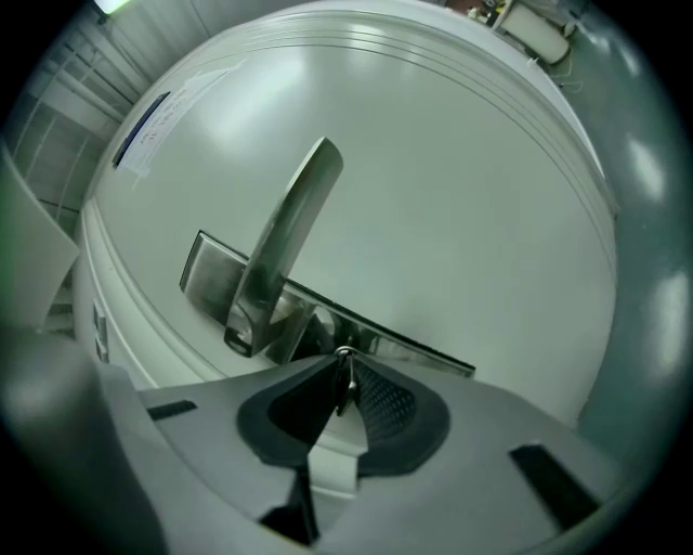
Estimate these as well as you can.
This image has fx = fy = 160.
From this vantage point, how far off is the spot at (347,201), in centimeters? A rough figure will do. approximately 14 cm
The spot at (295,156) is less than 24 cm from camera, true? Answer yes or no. yes
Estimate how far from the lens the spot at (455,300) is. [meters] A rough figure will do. approximately 0.14 m
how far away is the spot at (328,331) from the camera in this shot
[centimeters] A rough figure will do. approximately 12 cm
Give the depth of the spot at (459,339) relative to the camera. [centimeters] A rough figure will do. approximately 14 cm
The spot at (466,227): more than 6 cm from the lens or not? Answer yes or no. yes
